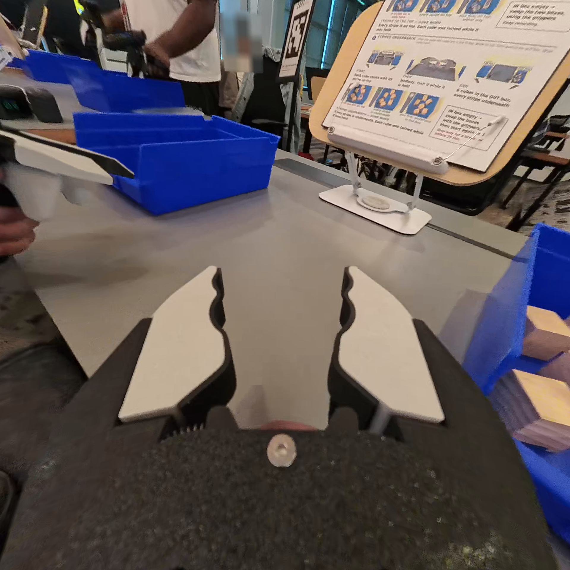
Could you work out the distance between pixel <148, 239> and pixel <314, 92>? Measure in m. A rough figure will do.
Roughly 3.06 metres
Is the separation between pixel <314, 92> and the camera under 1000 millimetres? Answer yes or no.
No
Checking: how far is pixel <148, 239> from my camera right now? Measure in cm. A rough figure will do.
Roughly 33 centimetres
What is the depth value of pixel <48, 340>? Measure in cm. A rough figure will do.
Roughly 62 centimetres
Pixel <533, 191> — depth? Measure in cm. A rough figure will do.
Roughly 178 centimetres
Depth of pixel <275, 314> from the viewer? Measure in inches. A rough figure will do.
Roughly 10 inches
